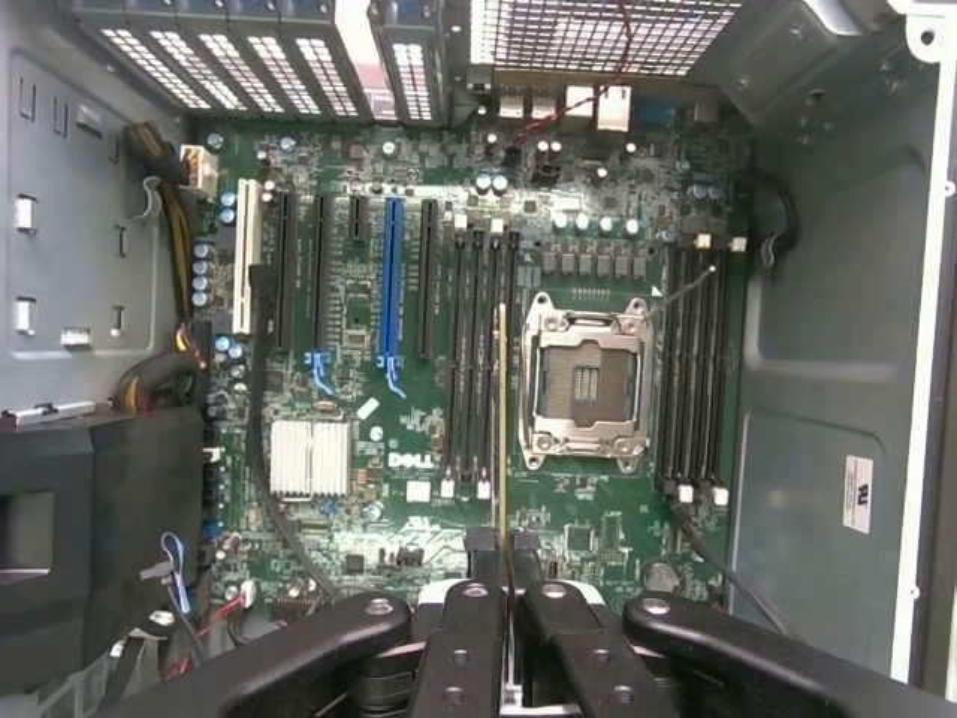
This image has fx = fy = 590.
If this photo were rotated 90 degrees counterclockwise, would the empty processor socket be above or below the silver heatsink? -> above
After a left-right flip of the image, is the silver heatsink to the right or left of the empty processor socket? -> right
